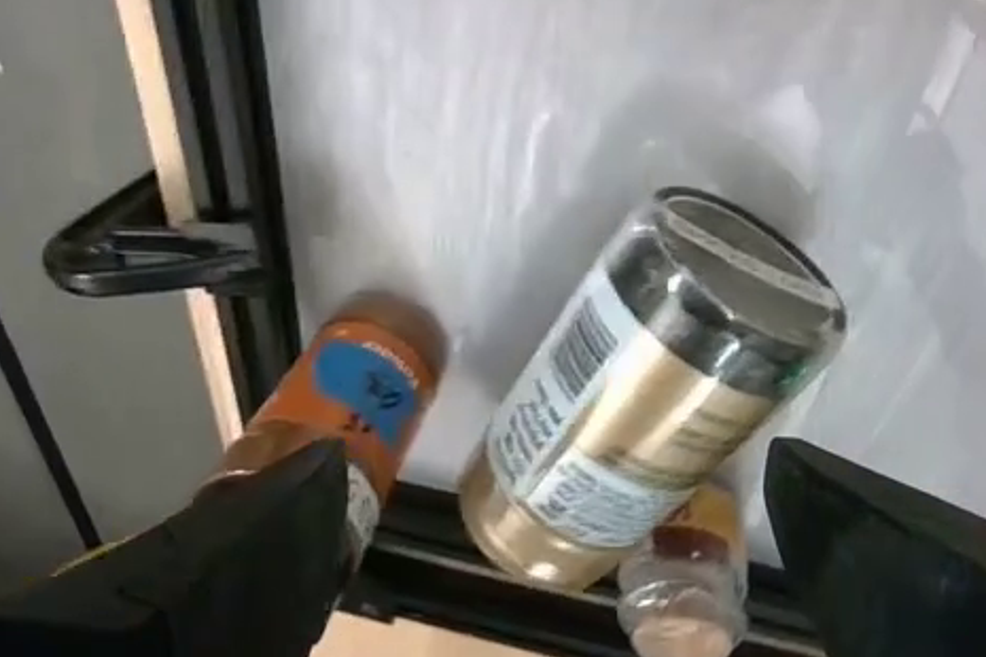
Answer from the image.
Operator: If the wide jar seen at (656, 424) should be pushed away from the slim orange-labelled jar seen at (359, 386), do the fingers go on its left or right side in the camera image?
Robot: left
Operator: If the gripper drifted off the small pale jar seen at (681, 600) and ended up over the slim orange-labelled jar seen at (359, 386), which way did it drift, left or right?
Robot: left
